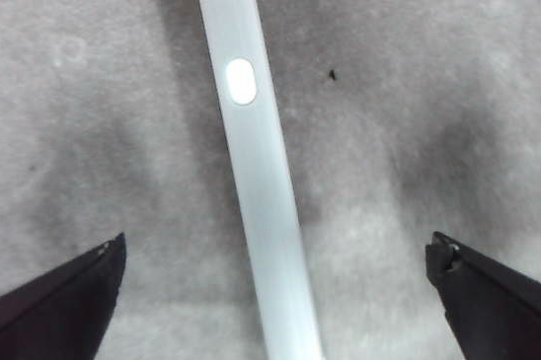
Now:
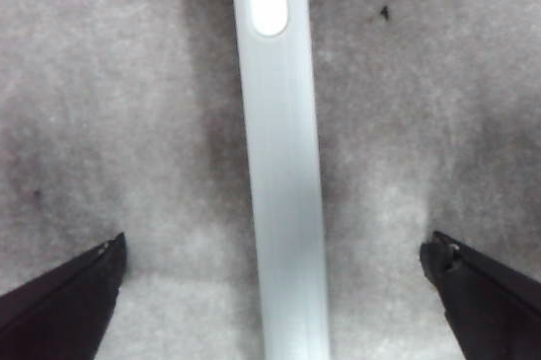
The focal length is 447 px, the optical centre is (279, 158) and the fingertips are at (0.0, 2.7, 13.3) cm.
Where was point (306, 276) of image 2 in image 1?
[292, 285]
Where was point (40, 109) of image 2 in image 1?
[73, 179]
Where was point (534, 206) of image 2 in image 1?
[470, 212]
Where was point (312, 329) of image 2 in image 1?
[303, 328]
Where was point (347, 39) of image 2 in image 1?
[306, 98]
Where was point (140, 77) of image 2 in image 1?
[149, 145]
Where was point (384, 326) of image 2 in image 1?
[364, 325]
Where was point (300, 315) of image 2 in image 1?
[292, 316]
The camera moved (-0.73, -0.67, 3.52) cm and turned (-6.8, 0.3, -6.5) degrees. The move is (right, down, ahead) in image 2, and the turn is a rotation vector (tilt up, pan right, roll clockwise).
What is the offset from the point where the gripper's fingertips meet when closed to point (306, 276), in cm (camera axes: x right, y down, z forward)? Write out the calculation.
Match in image 1: (292, 285)
Lens distortion: small
Without the rotation = (292, 285) rotated by (6.8, -0.3, 6.5) degrees = (278, 230)
Parallax in y = 230 - 276 = -46 px
Pixels from centre = 230 - 158 = 72 px
Depth = (focal length * move down - pixels from centre * move ahead) / parallax = (447 * (-0.67) - 72 * 3.52) / (-46) = (-299.49 - 253.44) / (-46) = -552.93 / (-46) = 12.0 cm
Right of the camera = (x - centre x) * depth / focal length = (306 - 279) * 12.0 / 447 = 0.7 cm
Down from the camera = (y - centre y) * depth / focal length = (276 - 158) * 12.0 / 447 = 3.2 cm
Offset = (right, down, depth) - fingertips = (0.7, 3.2, 12.0) - (0.0, 2.7, 13.3) = (0.7, 0.5, -1.3) cm
Between the fingers? yes
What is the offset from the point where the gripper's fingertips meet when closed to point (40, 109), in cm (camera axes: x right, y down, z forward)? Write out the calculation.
Match in image 1: (73, 179)
Lens distortion: small
Without the rotation = (73, 179) rotated by (6.8, -0.3, 6.5) degrees = (71, 102)
Parallax in x = 71 - 40 = 31 px
Pixels from centre = 71 - 279 = -208 px
Depth = (focal length * move right - pixels from centre * move ahead) / parallax = (447 * (-0.73) - (-208) * 3.52) / 31 = (-326.31 - (-732.16)) / 31 = 405.85 / 31 = 13.1 cm
Right of the camera = (x - centre x) * depth / focal length = (40 - 279) * 13.1 / 447 = -7.0 cm
Down from the camera = (y - centre y) * depth / focal length = (109 - 158) * 13.1 / 447 = -1.4 cm
Offset = (right, down, depth) - fingertips = (-7.0, -1.4, 13.1) - (0.0, 2.7, 13.3) = (-7.0, -4.1, -0.2) cm
Between the fingers? no
